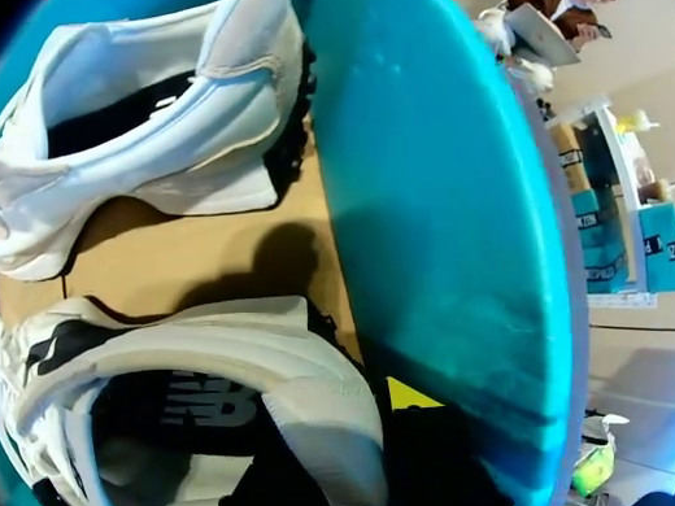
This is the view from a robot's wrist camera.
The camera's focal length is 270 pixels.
**Where along the depth axis is point (369, 277), counting from the camera, in cm? Return JSON.**
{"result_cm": 12.9}

**Point (382, 249) from point (496, 323), distance, in cm? Return JSON.**
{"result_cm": 6.0}

**Of point (379, 261) and point (496, 323), which has the smaller depth? Return JSON.**
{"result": "point (496, 323)"}

